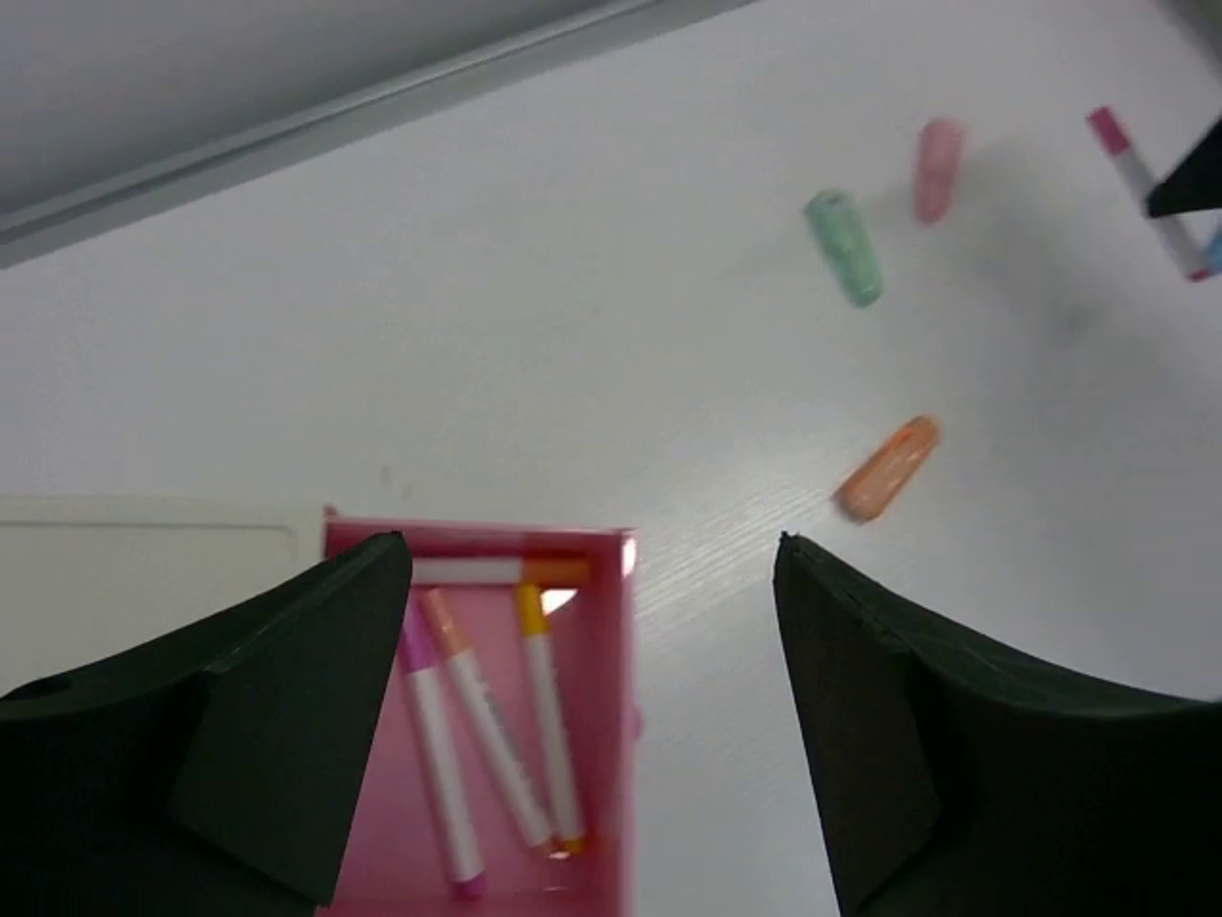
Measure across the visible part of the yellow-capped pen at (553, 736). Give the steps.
Physical size ~ 11.3 cm
Opposite edges: (526, 586), (574, 853)
Size in pixels = sqrt((574 - 526)**2 + (853 - 586)**2) = 271 px
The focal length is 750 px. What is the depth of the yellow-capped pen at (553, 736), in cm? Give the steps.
Distance from the camera = focal length * physical size / size in pixels = 750 * 11.3 / 271 = 31.3 cm
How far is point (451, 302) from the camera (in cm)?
46.9
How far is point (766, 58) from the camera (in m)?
0.558
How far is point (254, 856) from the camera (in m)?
0.090
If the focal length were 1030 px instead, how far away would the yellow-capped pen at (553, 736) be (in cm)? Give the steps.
Distance from the camera = focal length * physical size / size in pixels = 1030 * 11.3 / 271 = 42.9 cm
